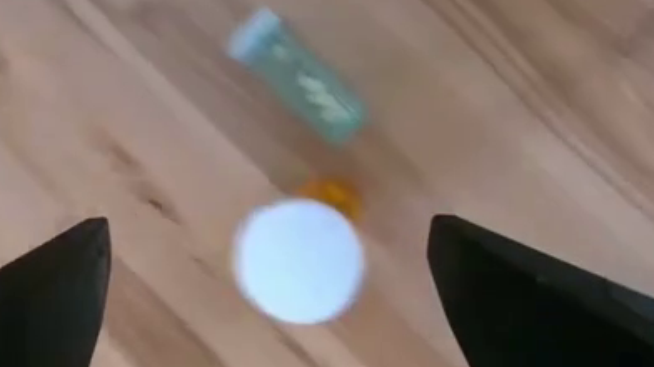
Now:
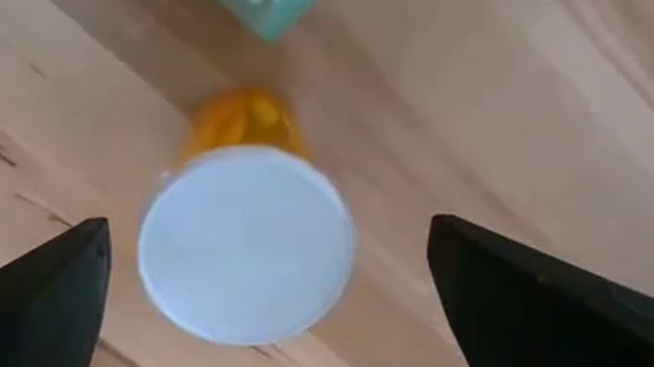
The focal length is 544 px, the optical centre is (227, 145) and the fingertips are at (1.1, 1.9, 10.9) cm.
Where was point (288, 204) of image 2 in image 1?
[322, 232]
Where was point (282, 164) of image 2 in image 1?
[319, 208]
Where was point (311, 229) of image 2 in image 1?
[335, 248]
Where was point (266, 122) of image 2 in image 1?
[336, 199]
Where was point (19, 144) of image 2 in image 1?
[180, 210]
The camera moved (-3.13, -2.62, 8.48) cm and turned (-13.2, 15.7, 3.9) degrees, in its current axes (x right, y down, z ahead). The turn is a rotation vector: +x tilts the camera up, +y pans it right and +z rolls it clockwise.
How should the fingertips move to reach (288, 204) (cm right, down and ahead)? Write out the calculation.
Same point in image 1: (322, 232)
Lens distortion: small
Without the rotation = (322, 232) rotated by (13.2, -15.7, -3.9) degrees = (172, 103)
Shift in x = 172 - 288 = -116 px
Pixels from centre = 172 - 227 = -55 px
Depth = (focal length * move right - pixels from centre * move ahead) / shift = (544 * (-3.13) - (-55) * 8.48) / (-116) = (-1702.72 - (-466.4)) / (-116) = -1236.32 / (-116) = 10.7 cm
Right of the camera = (x - centre x) * depth / focal length = (288 - 227) * 10.7 / 544 = 1.2 cm
Down from the camera = (y - centre y) * depth / focal length = (204 - 145) * 10.7 / 544 = 1.2 cm
Offset = (right, down, depth) - fingertips = (1.2, 1.2, 10.7) - (1.1, 1.9, 10.9) = (0.1, -0.7, -0.2) cm
If I closed now, would that point be between the fingertips? yes
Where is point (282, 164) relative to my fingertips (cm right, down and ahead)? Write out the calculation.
Same point in image 1: (319, 208)
Lens distortion: small
Without the rotation = (319, 208) rotated by (13.2, -15.7, -3.9) degrees = (168, 80)
Shift in x = 168 - 282 = -114 px
Pixels from centre = 168 - 227 = -59 px
Depth = (focal length * move right - pixels from centre * move ahead) / shift = (544 * (-3.13) - (-59) * 8.48) / (-114) = (-1702.72 - (-500.32)) / (-114) = -1202.4 / (-114) = 10.5 cm
Right of the camera = (x - centre x) * depth / focal length = (282 - 227) * 10.5 / 544 = 1.1 cm
Down from the camera = (y - centre y) * depth / focal length = (164 - 145) * 10.5 / 544 = 0.4 cm
Offset = (right, down, depth) - fingertips = (1.1, 0.4, 10.5) - (1.1, 1.9, 10.9) = (0.0, -1.5, -0.4) cm
If I closed now, would that point be between the fingertips? maybe
